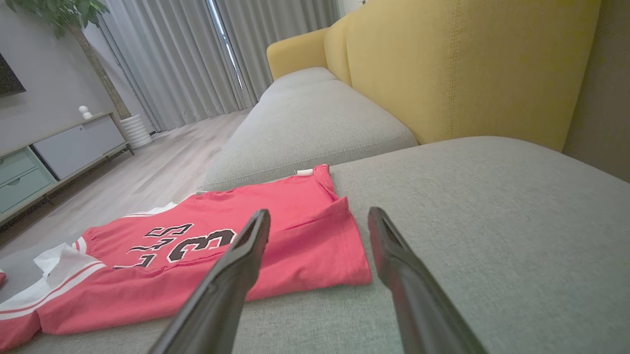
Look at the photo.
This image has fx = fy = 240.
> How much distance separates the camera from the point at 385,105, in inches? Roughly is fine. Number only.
33
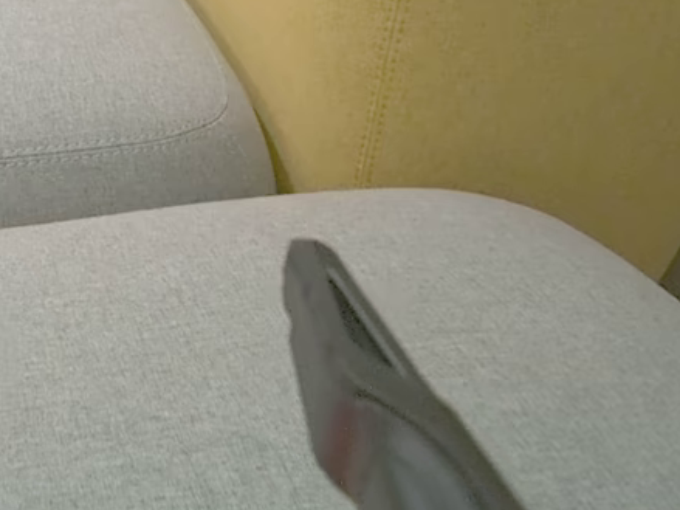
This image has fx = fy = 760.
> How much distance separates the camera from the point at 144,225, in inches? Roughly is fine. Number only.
14
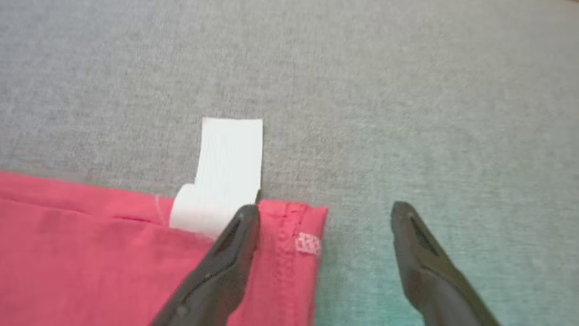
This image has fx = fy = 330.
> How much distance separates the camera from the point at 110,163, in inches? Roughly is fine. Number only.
5
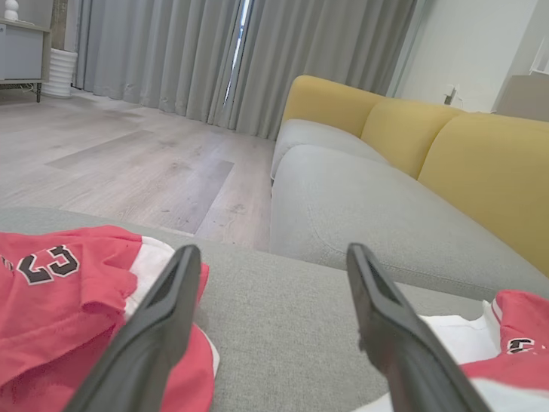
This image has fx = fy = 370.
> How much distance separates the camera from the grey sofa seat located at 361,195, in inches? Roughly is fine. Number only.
35
